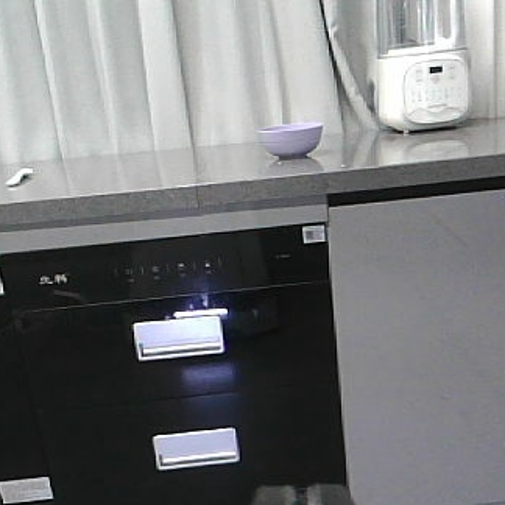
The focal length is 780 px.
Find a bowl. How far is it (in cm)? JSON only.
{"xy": [289, 141], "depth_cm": 152.9}
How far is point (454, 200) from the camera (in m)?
1.397
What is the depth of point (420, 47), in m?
1.777
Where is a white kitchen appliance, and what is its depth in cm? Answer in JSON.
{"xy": [423, 58], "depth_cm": 171.9}
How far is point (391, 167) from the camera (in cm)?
136.4
